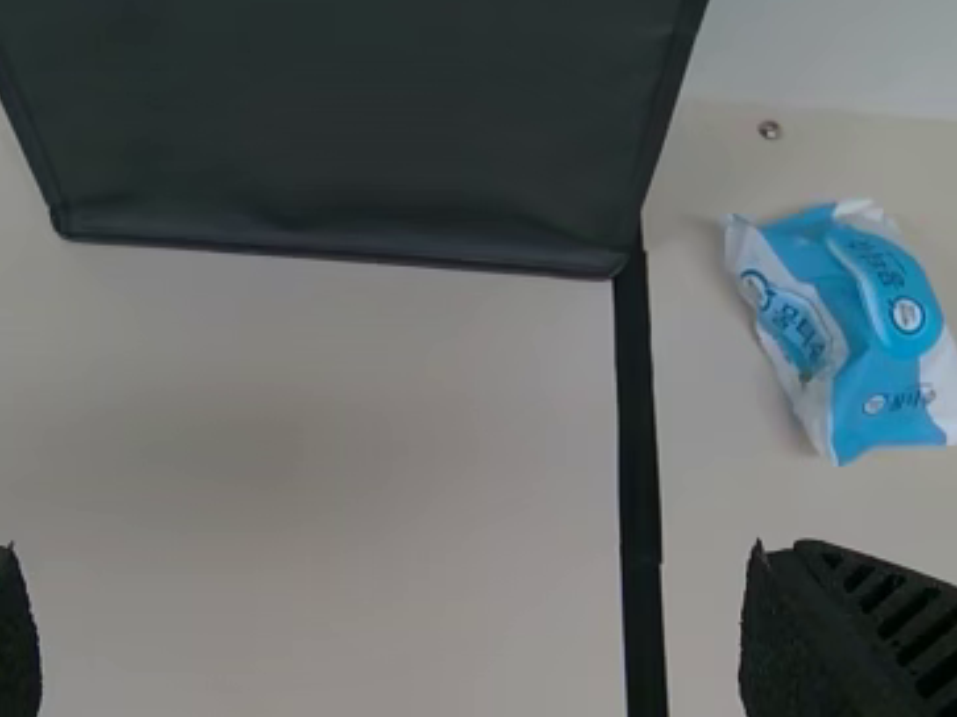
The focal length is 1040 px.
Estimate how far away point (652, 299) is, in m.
0.534
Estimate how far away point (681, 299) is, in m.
0.535
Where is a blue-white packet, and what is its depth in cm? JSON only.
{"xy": [852, 328], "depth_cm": 46.5}
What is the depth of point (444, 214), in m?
0.503
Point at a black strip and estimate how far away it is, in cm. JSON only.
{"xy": [647, 641], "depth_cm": 45.5}
